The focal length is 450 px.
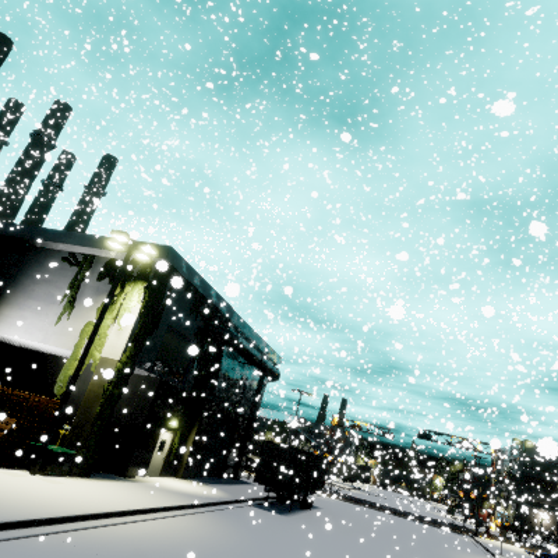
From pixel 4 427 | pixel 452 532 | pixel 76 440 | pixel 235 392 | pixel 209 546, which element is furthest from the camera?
pixel 452 532

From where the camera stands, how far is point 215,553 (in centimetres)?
1392

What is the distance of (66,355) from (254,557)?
53.3 ft

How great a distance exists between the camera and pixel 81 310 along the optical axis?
23052 millimetres

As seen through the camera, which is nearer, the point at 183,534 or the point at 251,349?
the point at 183,534

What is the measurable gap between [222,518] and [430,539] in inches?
807

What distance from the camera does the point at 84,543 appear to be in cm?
1176

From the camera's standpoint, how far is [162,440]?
1037 inches

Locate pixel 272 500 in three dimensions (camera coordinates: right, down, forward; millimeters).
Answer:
(-294, 15293, 31198)

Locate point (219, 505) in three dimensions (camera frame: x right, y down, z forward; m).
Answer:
(-2.85, 11.35, 22.80)

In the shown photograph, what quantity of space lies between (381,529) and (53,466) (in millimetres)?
22767

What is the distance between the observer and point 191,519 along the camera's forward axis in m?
18.1

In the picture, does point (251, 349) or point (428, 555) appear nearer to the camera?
point (428, 555)

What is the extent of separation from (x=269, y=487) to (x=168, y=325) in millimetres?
11778

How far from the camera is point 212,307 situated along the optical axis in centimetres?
2796

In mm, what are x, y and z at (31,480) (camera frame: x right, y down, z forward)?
(-8590, 7080, 16482)

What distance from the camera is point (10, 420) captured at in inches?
717

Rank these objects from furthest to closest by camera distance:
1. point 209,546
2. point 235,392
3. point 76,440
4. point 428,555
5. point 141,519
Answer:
point 235,392 > point 428,555 > point 76,440 > point 141,519 > point 209,546

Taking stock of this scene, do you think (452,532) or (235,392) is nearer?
(235,392)

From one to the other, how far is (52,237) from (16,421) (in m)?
9.89

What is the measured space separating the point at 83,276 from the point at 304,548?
16.6m

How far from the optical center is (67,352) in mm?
23744

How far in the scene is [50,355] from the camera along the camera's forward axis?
89.6 ft
